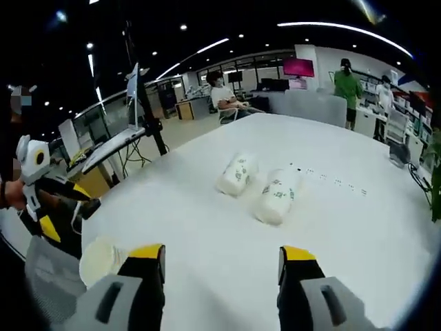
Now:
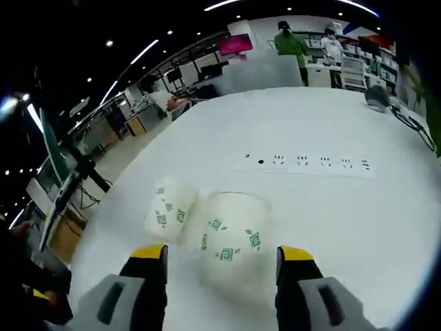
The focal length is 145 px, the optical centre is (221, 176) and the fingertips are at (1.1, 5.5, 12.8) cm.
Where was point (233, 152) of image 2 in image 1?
[281, 157]
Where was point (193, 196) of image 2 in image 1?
[255, 172]
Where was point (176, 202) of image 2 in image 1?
[248, 170]
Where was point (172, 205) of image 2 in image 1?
[246, 171]
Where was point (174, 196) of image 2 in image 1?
[249, 166]
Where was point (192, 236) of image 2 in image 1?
[248, 196]
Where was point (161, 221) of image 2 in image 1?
[238, 176]
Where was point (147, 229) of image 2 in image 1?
[227, 178]
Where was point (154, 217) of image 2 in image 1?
[234, 173]
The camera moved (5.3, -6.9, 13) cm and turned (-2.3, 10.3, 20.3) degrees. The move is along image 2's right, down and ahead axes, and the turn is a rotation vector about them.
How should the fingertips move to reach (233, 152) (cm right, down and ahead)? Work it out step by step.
In image 1: (281, 157)
Lens distortion: too large to triangulate
Depth by eye ≈ 30.3 cm
Right of the camera ≈ 2.7 cm
Down from the camera ≈ -5.0 cm
Offset = (right, down, depth) − fingertips = (2.7, -5.0, 30.3) − (1.1, 5.5, 12.8) = (1.6, -10.5, 17.5) cm
Would closing now pinch that exact spot? no
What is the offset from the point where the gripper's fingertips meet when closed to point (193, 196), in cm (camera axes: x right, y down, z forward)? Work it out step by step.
In image 1: (255, 172)
Lens distortion: small
Without the rotation = (255, 172) rotated by (2.3, -10.3, -20.3) degrees = (225, 160)
Shift in y = 160 − 196 = -36 px
Pixels from centre = 160 − 176 = -16 px
Depth = (focal length × move down − pixels from centre × move ahead) / shift = (145 × (-6.9) − (-16) × 13) / (-36) = (-1000.5 − (-208)) / (-36) = -792.5 / (-36) = 22.0 cm
Right of the camera = (x − centre x) × depth / focal length = (193 − 221) × 22.0 / 145 = -4.2 cm
Down from the camera = (y − centre y) × depth / focal length = (196 − 176) × 22.0 / 145 = 3.0 cm
Offset = (right, down, depth) − fingertips = (-4.2, 3.0, 22.0) − (1.1, 5.5, 12.8) = (-5.3, -2.5, 9.2) cm
Would closing now pinch that exact spot? no
